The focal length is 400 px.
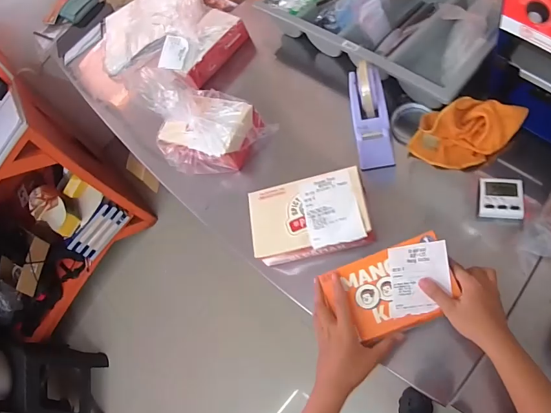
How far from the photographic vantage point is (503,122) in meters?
0.553

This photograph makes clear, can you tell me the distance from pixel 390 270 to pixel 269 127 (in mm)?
368

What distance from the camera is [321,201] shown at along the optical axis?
0.587m

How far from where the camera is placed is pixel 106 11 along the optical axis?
4.210 feet

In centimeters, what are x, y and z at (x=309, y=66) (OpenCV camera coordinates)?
(6.9, -31.7, 86.9)

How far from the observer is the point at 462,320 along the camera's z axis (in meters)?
0.431

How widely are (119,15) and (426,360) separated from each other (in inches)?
51.90

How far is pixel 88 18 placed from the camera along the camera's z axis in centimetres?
128.2

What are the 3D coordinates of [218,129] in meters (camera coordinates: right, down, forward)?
(-0.103, -0.131, 0.691)

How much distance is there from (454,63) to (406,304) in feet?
1.410

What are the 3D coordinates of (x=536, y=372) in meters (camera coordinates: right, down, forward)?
(0.281, 0.200, 0.355)

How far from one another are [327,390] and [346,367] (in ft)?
0.123

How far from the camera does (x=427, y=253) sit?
0.500 meters

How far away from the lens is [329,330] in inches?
19.37

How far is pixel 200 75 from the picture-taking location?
84.7 centimetres

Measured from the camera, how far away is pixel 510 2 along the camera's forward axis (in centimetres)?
38.8

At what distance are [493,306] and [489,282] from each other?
4.1 centimetres

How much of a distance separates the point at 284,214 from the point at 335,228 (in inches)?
3.28
